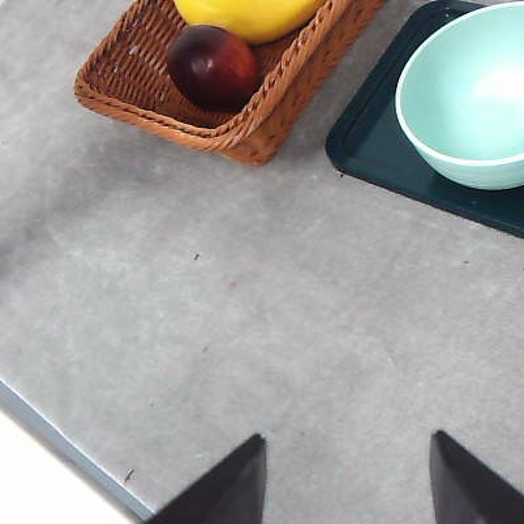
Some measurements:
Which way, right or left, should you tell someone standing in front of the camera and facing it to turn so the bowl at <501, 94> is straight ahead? left
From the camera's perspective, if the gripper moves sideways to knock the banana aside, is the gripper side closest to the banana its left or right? left
